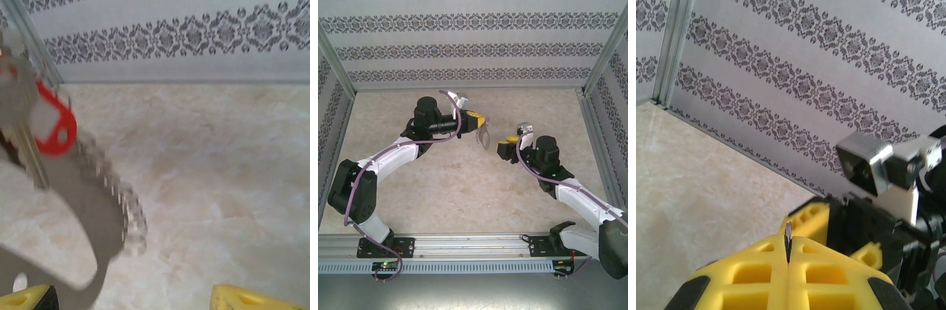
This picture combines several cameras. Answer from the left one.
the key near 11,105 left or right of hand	left
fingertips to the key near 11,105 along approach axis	4 cm
